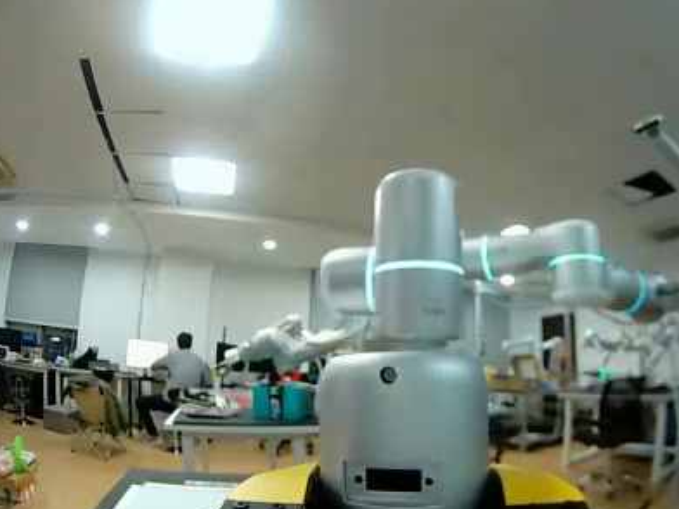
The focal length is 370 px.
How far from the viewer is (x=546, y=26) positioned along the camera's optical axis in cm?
140.0

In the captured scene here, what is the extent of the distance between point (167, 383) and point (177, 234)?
1.797 metres

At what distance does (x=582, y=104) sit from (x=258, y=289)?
14.357 feet

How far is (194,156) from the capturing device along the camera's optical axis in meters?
2.938

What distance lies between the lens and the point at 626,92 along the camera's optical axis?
63.03 inches

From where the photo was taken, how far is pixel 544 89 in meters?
1.840

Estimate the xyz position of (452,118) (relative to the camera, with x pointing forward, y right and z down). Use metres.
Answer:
(2.325, 0.731, -0.958)

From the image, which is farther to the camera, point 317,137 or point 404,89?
point 317,137

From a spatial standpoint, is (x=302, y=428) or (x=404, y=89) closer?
(x=302, y=428)

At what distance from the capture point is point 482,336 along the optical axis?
496.1 cm

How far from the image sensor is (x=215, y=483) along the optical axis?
57.6 cm

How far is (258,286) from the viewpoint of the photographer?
16.533 feet

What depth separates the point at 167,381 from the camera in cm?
370.3

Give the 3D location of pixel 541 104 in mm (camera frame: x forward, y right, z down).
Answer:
(1978, 1228, -1027)

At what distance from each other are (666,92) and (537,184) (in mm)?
1541

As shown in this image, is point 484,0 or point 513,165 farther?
point 513,165

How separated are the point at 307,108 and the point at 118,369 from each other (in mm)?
3741

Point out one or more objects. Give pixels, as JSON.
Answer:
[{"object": "probe", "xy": [404, 402]}]
